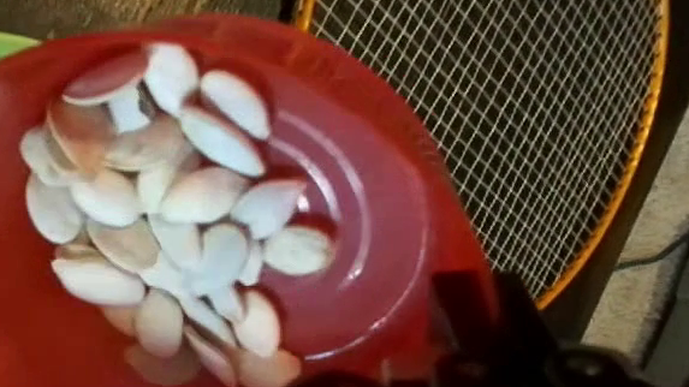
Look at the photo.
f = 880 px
Q: Tell me the distance from the viewpoint to point x=63, y=370. In cm, please. Tell me briefly.
A: Seen from the camera, point x=63, y=370 lies at a depth of 20.4 centimetres.
Q: Next, the distance between point x=63, y=370 and point x=586, y=269. In cm, please. Tell me briefly.
A: The distance separating point x=63, y=370 and point x=586, y=269 is roughly 42.7 centimetres.
Q: So which is further, point x=574, y=184 or point x=380, y=41? Tell me briefly.
A: In this photo, of point x=574, y=184 and point x=380, y=41, the more distant one is point x=574, y=184.
